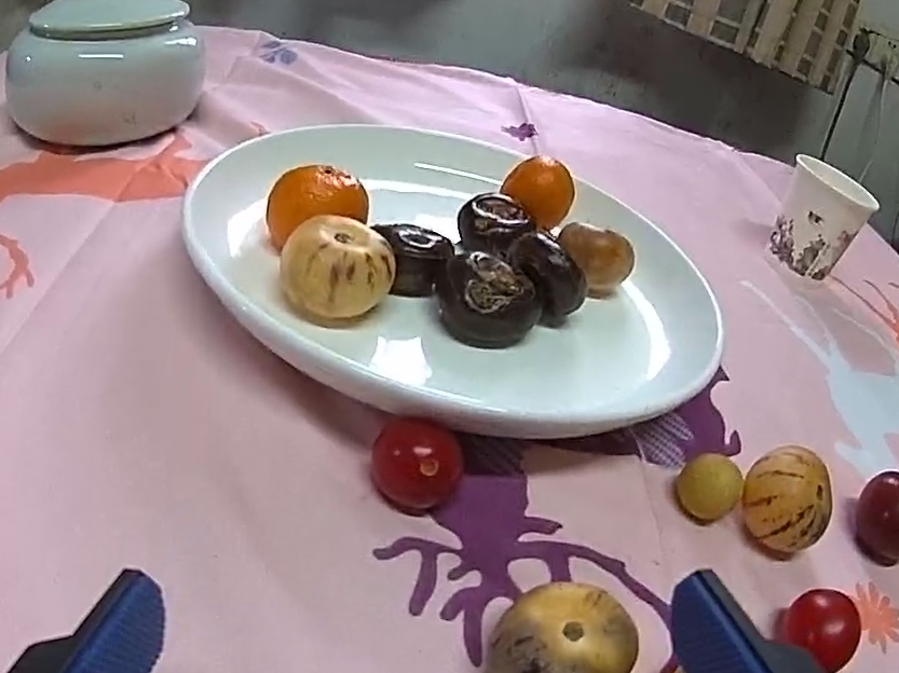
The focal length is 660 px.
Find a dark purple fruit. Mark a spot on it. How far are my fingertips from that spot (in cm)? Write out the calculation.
Where the fingertips would meet: at (412, 561), depth ≈ 13.1 cm
Dark purple fruit: at (489, 305), depth ≈ 26.4 cm
Ahead = object depth - fingertip depth = 26.4 - 13.1 = 13.3 cm
Right of the fingertips ≈ 3.1 cm
Down from the fingertips ≈ -6.8 cm
Distance = sqrt(ahead^2 + right^2 + down^2) = sqrt(13.3^2 + 3.1^2 + (-6.8)^2) = 15.3 cm
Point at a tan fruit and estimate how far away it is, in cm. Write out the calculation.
Pixel: (339, 266)
Edge pixels: (280, 268), (394, 268)
Apparent span = 394 - 280 = 114 px
Real span ≈ 4.5 cm
Depth = focal length * real span / apparent span = 660 * 4.5 / 114 = 26.1 cm
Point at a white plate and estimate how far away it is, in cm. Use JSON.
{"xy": [632, 354], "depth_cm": 29.8}
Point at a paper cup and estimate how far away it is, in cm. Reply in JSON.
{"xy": [825, 208], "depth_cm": 38.5}
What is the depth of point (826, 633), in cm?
18.0
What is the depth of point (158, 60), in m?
0.344
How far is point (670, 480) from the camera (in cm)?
25.0
